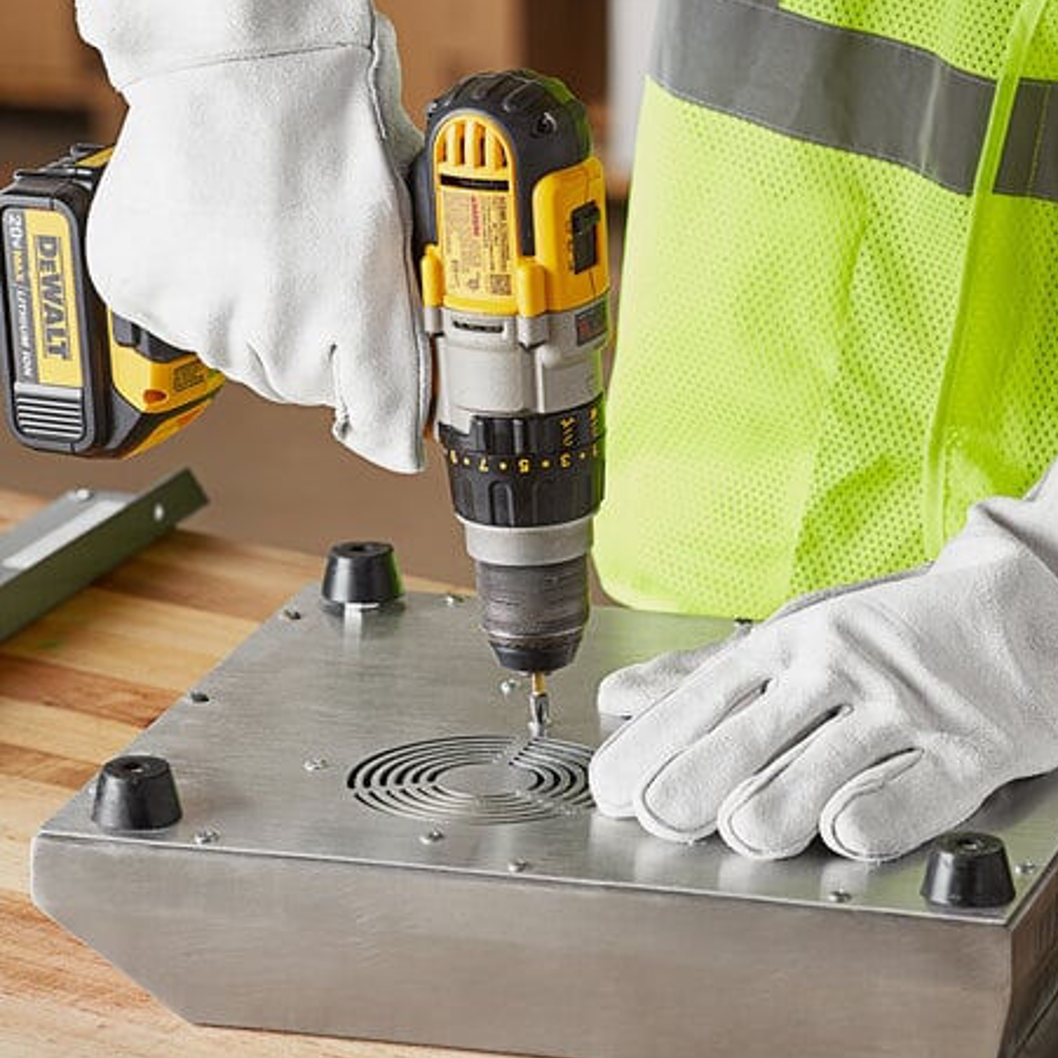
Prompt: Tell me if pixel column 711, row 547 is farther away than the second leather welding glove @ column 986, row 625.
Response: yep

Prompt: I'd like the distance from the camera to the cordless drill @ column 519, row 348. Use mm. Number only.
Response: 1375

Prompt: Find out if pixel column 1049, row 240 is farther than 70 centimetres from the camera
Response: yep

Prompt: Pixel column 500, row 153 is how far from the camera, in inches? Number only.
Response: 53.3

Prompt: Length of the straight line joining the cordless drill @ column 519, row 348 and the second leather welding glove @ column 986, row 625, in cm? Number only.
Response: 19.0

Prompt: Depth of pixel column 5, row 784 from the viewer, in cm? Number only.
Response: 151.6

